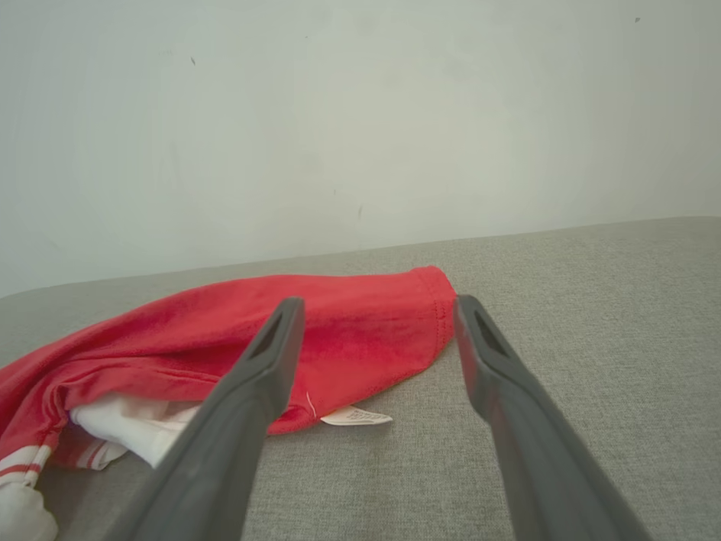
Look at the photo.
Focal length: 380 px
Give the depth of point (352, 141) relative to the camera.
Approx. 554 mm
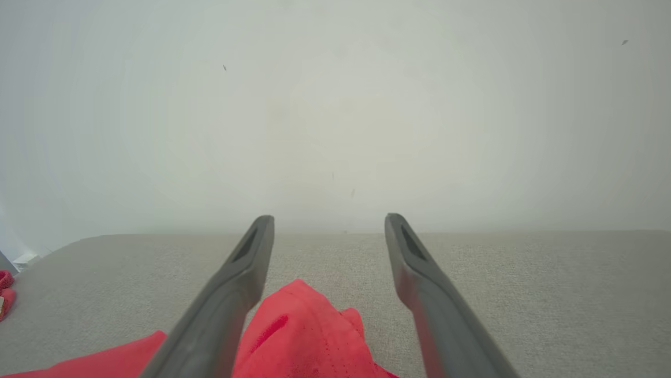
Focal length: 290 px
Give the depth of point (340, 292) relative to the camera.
Approx. 285 mm
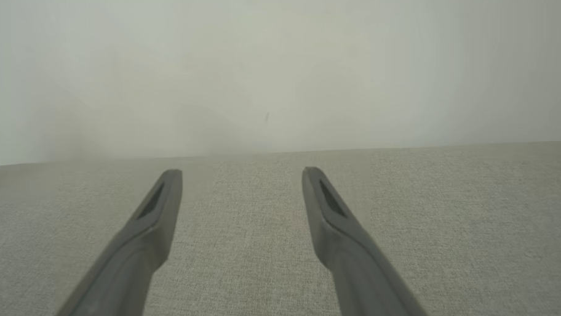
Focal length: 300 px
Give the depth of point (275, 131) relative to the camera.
Approx. 557 mm
